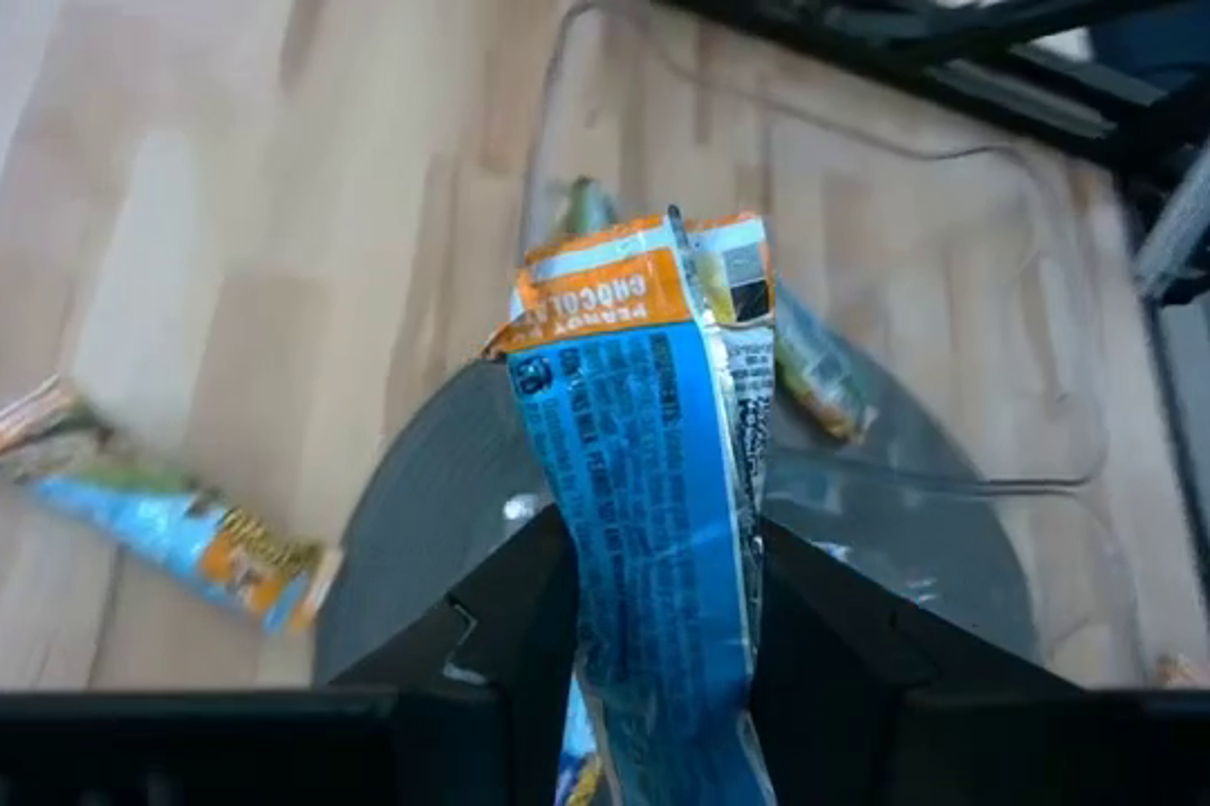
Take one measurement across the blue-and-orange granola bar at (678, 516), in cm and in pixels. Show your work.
True span ≈ 2.3 cm
Edges: (575, 546), (751, 496)
Span in pixels = √((751 - 575)² + (546 - 496)²) = 183 px
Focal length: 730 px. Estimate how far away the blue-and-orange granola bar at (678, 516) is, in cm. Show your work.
Depth = focal length × true span / span in pixels = 730 × 2.3 / 183 = 9.2 cm
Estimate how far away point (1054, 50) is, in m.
0.544
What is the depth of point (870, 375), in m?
0.408
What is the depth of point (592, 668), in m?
0.098
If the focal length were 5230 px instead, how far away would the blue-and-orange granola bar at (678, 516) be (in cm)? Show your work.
Depth = focal length × true span / span in pixels = 5230 × 2.3 / 183 = 65.7 cm
